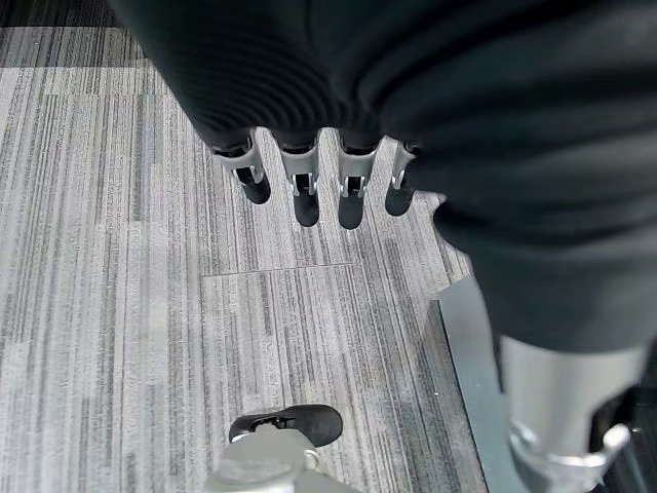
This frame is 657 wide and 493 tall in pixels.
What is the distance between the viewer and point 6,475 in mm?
437

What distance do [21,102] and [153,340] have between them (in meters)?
0.53

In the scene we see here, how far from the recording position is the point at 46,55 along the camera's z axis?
0.63 metres

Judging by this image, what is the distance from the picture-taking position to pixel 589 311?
7.9 centimetres

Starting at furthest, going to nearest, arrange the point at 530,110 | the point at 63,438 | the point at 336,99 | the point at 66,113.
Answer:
the point at 66,113 → the point at 63,438 → the point at 336,99 → the point at 530,110

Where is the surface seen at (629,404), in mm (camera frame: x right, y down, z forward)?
(113, 53, 123)

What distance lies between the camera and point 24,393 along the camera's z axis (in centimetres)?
46.7

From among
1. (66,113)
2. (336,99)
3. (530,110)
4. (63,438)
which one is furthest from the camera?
(66,113)

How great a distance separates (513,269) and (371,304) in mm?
522

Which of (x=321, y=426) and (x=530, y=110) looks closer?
(x=530, y=110)

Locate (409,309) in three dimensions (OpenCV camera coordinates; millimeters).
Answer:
(139, 83, 607)

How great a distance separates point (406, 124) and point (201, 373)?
54.6 centimetres

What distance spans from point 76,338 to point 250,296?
0.27 metres

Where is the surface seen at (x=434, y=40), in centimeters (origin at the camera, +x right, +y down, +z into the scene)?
(1.6, -3.5, 5.1)

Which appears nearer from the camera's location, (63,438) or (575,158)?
(575,158)

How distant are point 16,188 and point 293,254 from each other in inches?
19.08

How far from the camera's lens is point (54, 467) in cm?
45.0

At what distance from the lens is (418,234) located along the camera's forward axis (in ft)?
2.16

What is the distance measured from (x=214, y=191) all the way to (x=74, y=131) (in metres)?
0.28

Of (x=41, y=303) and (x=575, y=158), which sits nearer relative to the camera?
(x=575, y=158)

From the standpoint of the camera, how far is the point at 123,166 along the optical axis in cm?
59.5

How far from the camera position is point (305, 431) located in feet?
1.57

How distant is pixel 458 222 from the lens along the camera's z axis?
0.252 ft
